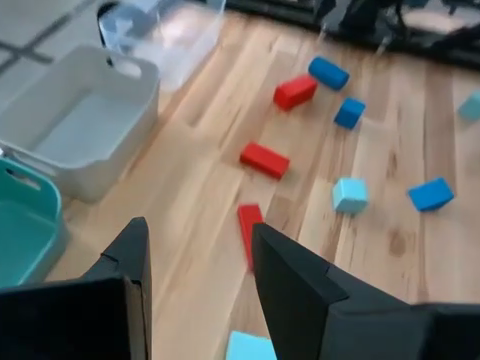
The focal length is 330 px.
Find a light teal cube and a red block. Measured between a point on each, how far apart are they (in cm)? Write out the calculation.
Light teal cube: pixel (348, 191), depth ≈ 37.8 cm
Red block: pixel (295, 91), depth ≈ 47.9 cm
Gap across the image ≈ 14.9 cm
Depth gap = 47.9 - 37.8 = 10.1 cm
Total distance = sqrt(gap across the image^2 + depth gap^2) = sqrt(14.9^2 + 10.1^2) = 18.0 cm
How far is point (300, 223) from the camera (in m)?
0.385
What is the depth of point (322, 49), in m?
0.593
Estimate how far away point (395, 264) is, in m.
0.359
